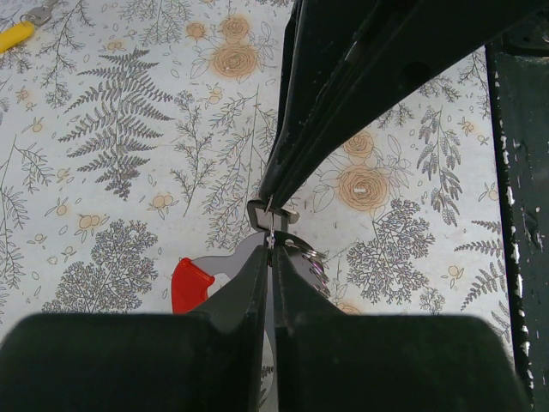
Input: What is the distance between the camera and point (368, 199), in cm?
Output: 26.3 centimeters
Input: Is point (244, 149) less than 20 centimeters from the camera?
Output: no
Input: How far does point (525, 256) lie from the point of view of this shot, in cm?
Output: 24.4 centimeters
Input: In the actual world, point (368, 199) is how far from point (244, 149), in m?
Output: 0.110 meters
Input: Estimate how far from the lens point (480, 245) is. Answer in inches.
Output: 9.8 inches
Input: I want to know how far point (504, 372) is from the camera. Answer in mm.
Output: 32 millimeters
